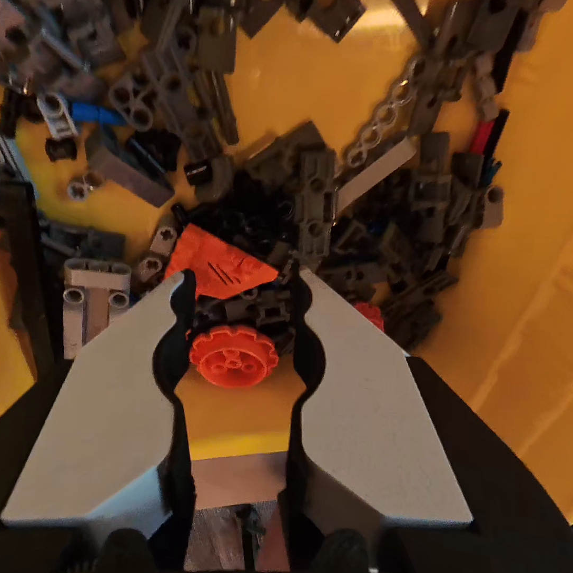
camera-to-small orange wheel at [230, 355] distance: 18.5 centimeters.
camera-to-surface at [16, 417] distance: 7.4 centimeters.
camera-to-orange wedge panel at [221, 265] distance: 16.3 centimeters.
camera-to-surface at [164, 556] distance: 21.5 centimeters.
camera-to-surface at [292, 331] distance: 19.3 centimeters.
camera-to-surface at [493, 507] distance: 6.6 centimeters.
point-to-point distance the orange wedge panel at [221, 265]–the small orange wheel at [230, 355]: 4.5 centimeters.
